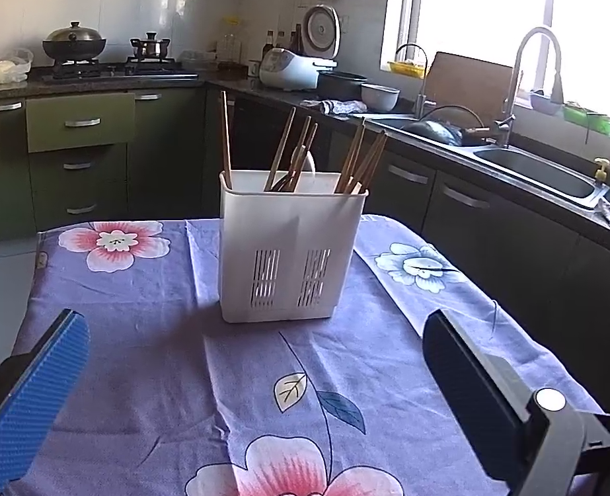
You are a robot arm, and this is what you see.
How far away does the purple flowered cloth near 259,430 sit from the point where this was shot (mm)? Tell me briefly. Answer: Its depth is about 322 millimetres.
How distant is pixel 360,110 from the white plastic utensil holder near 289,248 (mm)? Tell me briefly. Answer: About 1081 millimetres apart.
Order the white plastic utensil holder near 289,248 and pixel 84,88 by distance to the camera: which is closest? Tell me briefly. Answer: Closer: the white plastic utensil holder near 289,248
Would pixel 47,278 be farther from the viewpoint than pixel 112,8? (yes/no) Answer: no
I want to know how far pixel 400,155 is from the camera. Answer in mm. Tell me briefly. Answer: Around 1064 millimetres.
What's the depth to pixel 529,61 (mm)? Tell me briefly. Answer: The camera is 1262 millimetres from pixel 529,61.
